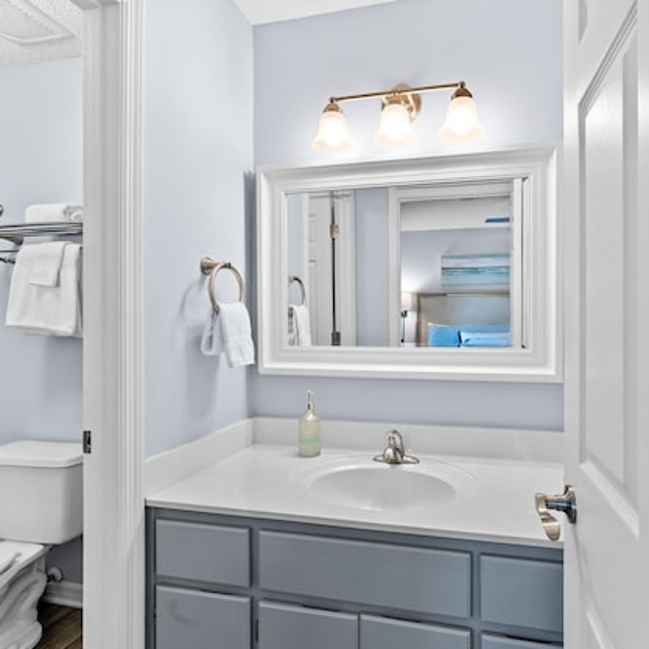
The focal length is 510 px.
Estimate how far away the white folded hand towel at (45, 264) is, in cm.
185.5
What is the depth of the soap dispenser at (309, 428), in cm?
167.9
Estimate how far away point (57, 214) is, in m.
1.93
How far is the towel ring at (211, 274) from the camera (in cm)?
157.7
